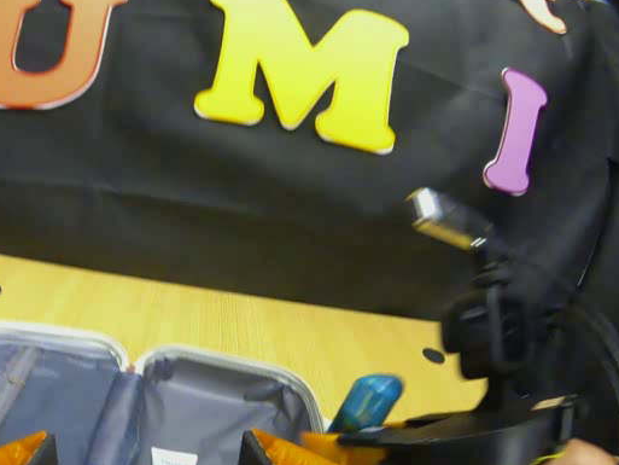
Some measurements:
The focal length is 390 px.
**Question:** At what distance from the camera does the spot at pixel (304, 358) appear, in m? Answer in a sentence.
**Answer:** The estimated depth of the spot at pixel (304, 358) from the camera is 0.576 m.

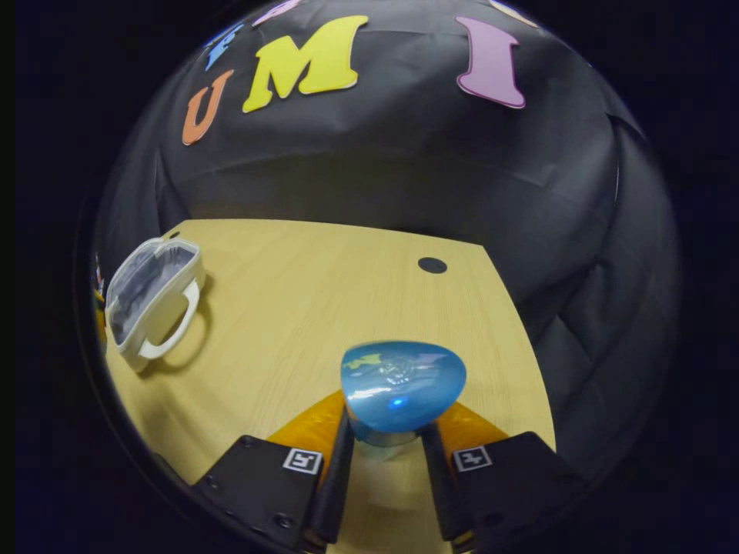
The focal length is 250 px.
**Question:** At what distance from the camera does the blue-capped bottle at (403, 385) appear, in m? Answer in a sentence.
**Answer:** The estimated depth of the blue-capped bottle at (403, 385) from the camera is 0.086 m.

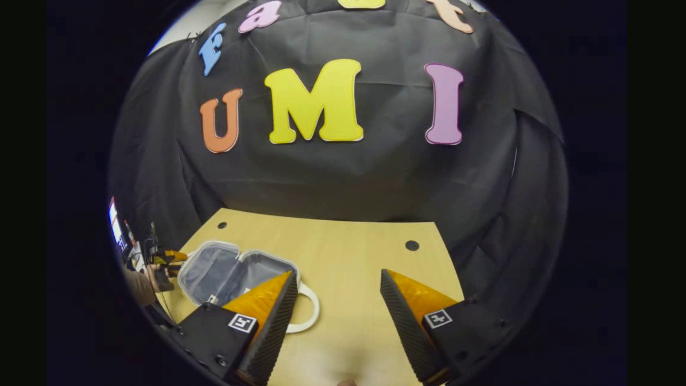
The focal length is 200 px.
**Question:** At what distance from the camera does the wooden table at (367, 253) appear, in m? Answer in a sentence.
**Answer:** The estimated depth of the wooden table at (367, 253) from the camera is 0.644 m.

